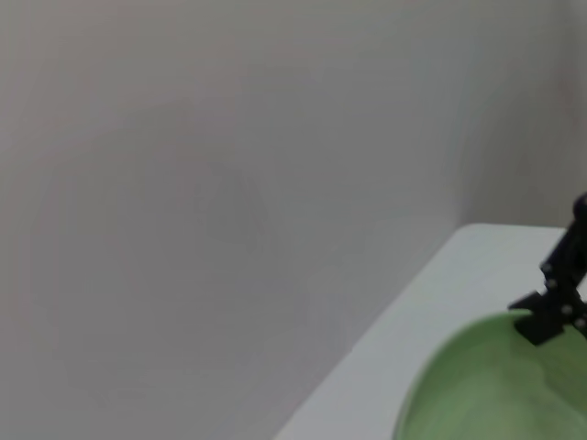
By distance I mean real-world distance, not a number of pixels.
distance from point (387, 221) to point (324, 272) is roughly 13.7 cm
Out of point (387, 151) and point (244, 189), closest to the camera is point (244, 189).
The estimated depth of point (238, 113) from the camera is 54.9 cm.
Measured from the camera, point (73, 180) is 43.9 cm away.
